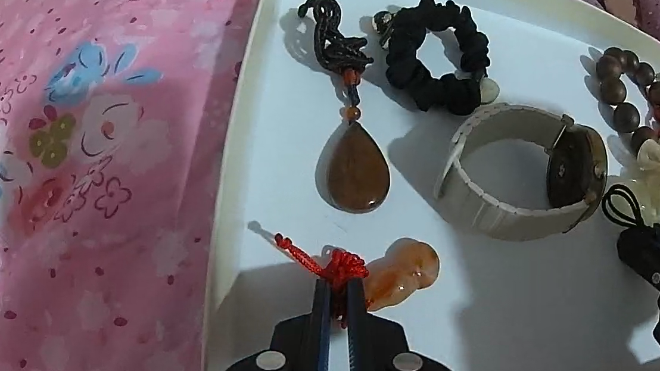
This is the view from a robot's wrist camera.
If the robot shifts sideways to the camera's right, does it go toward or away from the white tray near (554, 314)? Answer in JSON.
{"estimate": "toward"}
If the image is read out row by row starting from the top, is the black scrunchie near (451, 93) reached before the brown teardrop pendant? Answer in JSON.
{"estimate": "yes"}
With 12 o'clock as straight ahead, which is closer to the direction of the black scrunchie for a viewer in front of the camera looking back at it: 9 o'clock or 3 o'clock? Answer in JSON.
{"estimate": "9 o'clock"}
